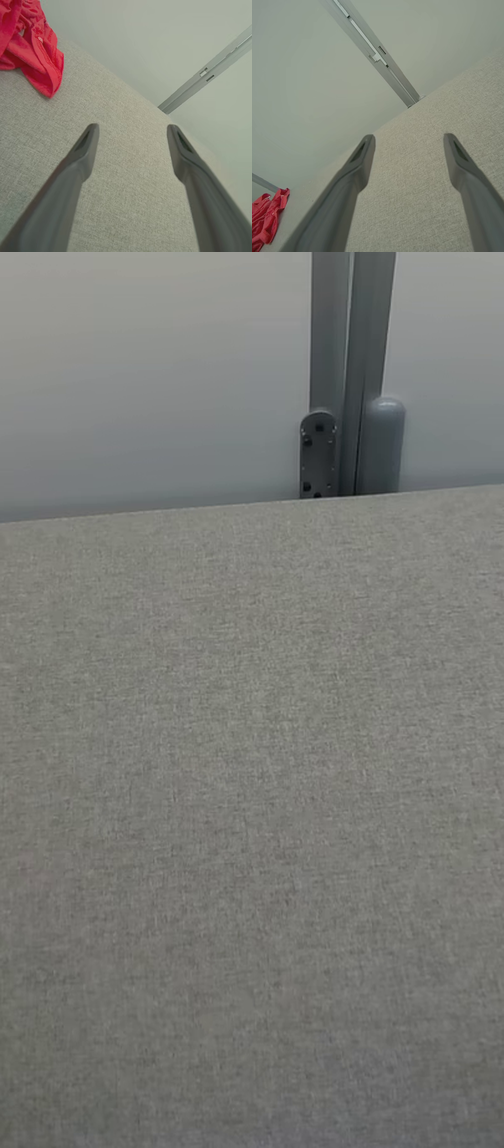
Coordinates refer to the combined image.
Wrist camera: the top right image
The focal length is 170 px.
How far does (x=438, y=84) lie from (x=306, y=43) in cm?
53.5

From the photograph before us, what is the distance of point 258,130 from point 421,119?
86.5 cm

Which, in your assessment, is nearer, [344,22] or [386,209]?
[386,209]

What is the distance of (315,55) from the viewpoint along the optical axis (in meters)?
0.683

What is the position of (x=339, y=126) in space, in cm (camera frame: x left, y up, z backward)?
(18.1, -0.3, -85.9)

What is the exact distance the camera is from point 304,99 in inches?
31.13

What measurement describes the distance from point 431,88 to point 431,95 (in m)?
0.318

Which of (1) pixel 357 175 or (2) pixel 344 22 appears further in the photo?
(2) pixel 344 22

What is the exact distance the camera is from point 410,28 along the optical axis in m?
0.600

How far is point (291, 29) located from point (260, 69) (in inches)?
8.53

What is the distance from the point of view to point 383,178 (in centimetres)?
30.4

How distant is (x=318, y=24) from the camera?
0.624 meters

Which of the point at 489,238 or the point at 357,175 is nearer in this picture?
the point at 489,238

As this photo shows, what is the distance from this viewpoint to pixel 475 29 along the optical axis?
1.884 ft

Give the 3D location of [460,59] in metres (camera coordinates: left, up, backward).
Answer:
(-0.325, 0.264, -0.639)

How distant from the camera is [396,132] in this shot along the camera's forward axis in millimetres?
392

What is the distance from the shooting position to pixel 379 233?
0.235m
